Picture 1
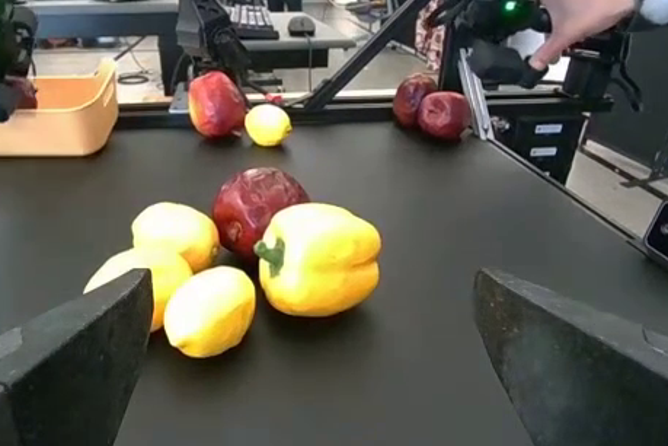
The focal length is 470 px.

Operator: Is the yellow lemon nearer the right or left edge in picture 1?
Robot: left
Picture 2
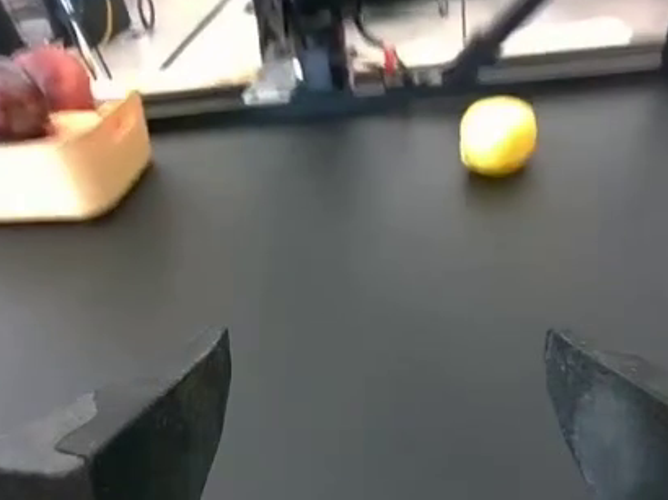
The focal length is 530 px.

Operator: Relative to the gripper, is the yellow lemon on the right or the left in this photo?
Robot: right
